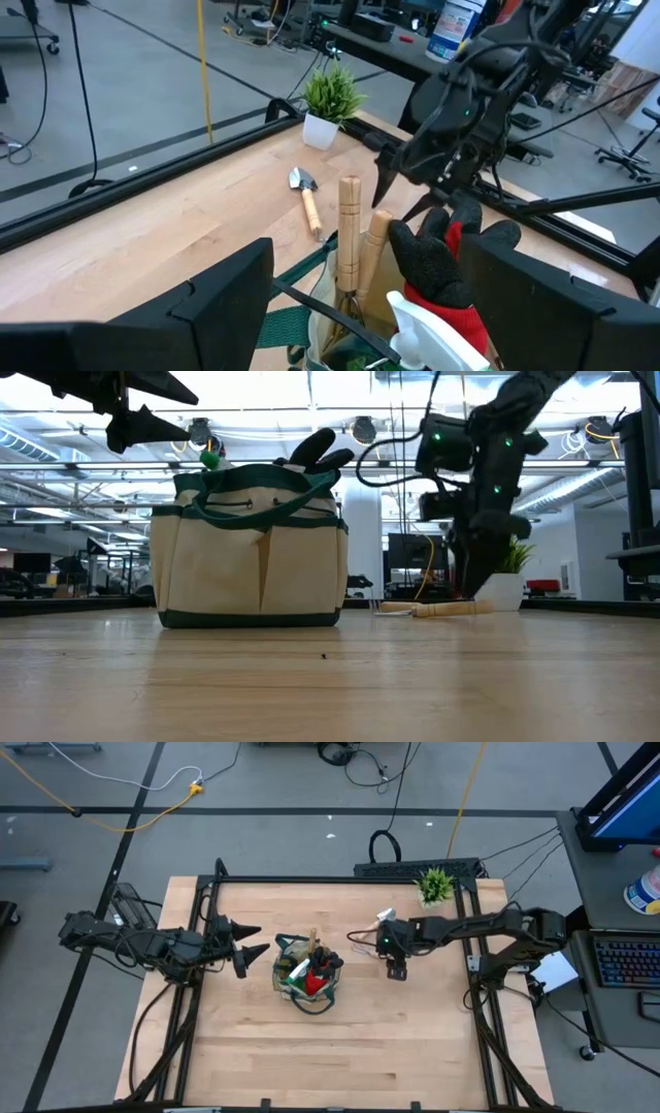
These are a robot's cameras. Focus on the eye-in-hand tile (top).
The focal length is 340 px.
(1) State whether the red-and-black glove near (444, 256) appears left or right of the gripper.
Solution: Right, I think.
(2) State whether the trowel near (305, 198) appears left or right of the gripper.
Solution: Left, I think.
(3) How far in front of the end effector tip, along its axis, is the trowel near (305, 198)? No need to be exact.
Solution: About 15 in, forward only.
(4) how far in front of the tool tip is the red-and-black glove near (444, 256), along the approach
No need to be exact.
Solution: 5 in forward.
